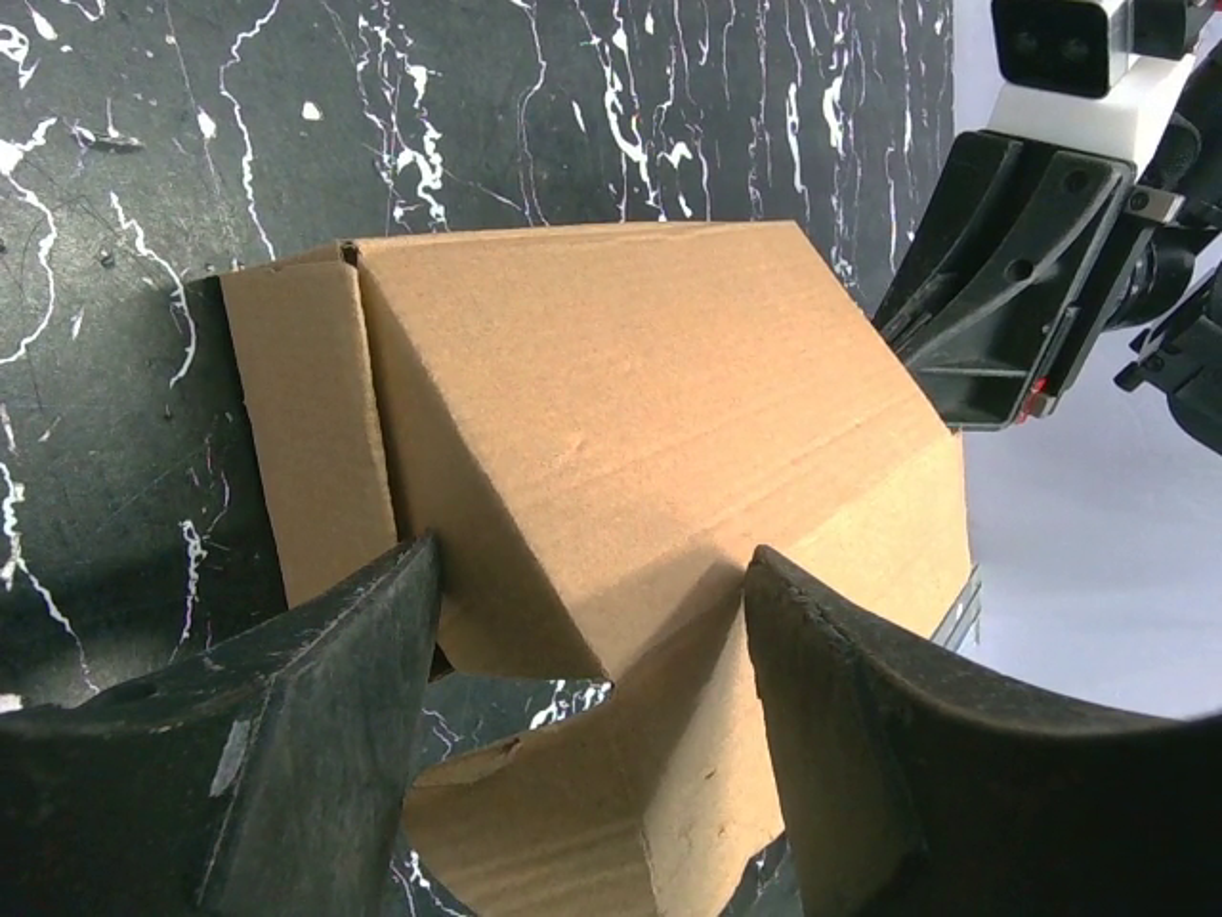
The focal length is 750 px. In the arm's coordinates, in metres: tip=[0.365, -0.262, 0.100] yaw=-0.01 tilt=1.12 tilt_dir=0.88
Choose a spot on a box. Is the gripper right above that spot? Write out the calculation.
Box: pixel (608, 409)
Going straight down, the gripper lands at: (588, 558)
Offset right in the image ≈ 0.005 m
Offset up in the image ≈ 0.029 m
Image right, in the arm's axes = (cos(yaw), sin(yaw)) = (cos(-0.01), sin(-0.01)) = (1.000, -0.010)
Image up, in the arm's axes = (-sin(yaw), cos(yaw)) = (0.010, 1.000)
Move = offset right × image right + offset up × image up = 0.005 × (1.000, -0.010) + 0.029 × (0.010, 1.000) = (0.005, 0.029) m
New position = tip + move = (0.365, -0.262) + (0.005, 0.029) = (0.370, -0.233) m
Distance to move = √(0.005² + 0.029²) = 0.029 m
Lined up (within 0.02 m)? 0.029 ≥ 0.02, so no
